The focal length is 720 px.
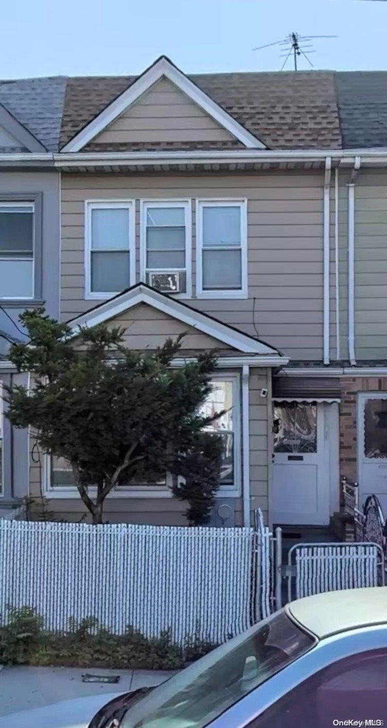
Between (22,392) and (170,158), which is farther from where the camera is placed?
(170,158)

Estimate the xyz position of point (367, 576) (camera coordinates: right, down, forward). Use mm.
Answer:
(1529, 1873, 6312)

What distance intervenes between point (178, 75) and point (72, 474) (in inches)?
234

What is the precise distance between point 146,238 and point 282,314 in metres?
2.27

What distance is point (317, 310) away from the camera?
10.4 meters

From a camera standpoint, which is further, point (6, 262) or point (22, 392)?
point (6, 262)

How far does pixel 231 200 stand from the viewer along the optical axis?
1039 centimetres

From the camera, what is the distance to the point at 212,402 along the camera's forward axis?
9258mm

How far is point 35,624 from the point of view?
6.14m

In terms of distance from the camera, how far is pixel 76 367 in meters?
6.73

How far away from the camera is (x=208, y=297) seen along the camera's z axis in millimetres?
10305

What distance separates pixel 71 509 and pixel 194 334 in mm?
2725

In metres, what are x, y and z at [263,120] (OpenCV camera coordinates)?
(1.06, -3.71, 10.92)

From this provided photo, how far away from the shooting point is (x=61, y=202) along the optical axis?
10398 millimetres

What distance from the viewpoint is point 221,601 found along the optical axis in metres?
6.31

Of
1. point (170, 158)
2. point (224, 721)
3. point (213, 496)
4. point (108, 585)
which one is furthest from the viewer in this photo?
point (170, 158)

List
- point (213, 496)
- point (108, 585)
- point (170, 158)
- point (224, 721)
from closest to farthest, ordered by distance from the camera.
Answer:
point (224, 721) < point (108, 585) < point (213, 496) < point (170, 158)

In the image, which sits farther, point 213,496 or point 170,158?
point 170,158

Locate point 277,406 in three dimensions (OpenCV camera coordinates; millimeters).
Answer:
(1242, 638, 10648)

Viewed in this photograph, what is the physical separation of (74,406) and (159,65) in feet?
19.8

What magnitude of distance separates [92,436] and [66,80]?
7.68 m

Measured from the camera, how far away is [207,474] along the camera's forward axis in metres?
7.83

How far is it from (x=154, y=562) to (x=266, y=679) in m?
4.22
